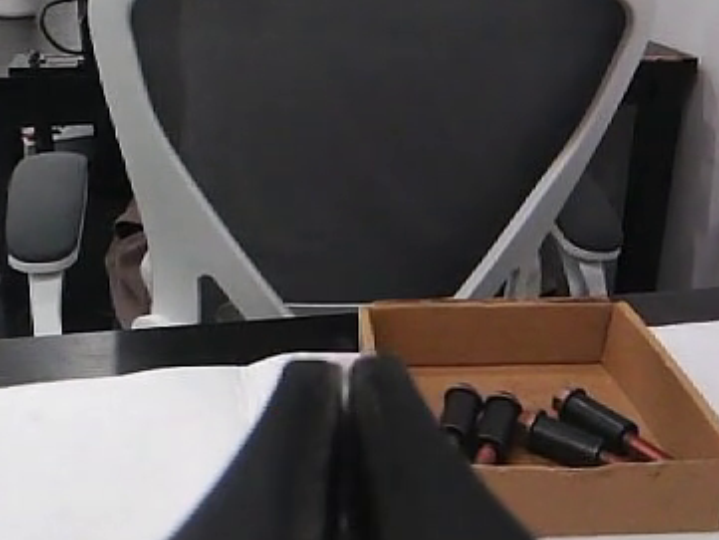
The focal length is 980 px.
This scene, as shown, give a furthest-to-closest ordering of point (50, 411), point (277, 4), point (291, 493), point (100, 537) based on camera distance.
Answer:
point (277, 4) → point (50, 411) → point (100, 537) → point (291, 493)

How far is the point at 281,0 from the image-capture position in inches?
27.14

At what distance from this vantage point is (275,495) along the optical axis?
3.39 inches

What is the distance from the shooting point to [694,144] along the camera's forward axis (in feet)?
5.108

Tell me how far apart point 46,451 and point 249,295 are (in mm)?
332

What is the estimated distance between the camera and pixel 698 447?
1.558 feet

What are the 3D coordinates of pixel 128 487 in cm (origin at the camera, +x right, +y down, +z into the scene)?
(-10.9, 10.1, 47.6)

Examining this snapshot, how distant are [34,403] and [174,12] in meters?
0.299

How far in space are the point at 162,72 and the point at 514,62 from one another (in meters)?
0.268

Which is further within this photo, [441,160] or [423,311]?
[441,160]

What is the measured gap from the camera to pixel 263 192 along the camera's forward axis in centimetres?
78.7

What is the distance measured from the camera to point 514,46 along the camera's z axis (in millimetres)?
738

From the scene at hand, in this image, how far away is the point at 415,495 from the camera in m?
0.087

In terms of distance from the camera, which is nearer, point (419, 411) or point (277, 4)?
point (419, 411)

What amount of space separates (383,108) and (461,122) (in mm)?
65

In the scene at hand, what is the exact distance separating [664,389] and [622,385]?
0.152ft

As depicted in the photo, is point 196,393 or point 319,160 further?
point 319,160

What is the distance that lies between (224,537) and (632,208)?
162.9cm

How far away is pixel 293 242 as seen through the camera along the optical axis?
0.812m

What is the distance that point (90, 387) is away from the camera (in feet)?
1.822

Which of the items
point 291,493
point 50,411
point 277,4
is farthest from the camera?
point 277,4

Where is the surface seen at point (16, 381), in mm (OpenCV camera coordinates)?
(-194, 63, 564)

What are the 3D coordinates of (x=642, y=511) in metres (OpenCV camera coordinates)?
(0.123, 0.104, 0.451)
